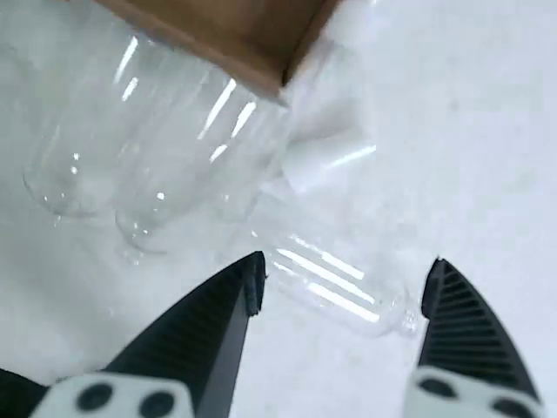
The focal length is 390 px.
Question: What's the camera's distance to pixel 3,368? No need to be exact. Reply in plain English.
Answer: 0.26 m, roughly.

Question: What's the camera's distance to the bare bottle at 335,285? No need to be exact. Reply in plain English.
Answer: 0.22 m, roughly.

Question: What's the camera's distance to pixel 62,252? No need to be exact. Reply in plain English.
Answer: 0.22 m, roughly.

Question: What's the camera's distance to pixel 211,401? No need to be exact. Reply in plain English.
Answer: 0.08 m, roughly.

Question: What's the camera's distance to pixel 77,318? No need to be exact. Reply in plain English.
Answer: 0.24 m, roughly.

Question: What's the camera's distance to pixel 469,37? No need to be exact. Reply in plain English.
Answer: 0.17 m, roughly.

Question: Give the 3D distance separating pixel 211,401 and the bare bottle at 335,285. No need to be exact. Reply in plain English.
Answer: Around 0.15 m, point to point.

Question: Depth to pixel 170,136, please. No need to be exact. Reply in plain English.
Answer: 0.19 m from the camera.

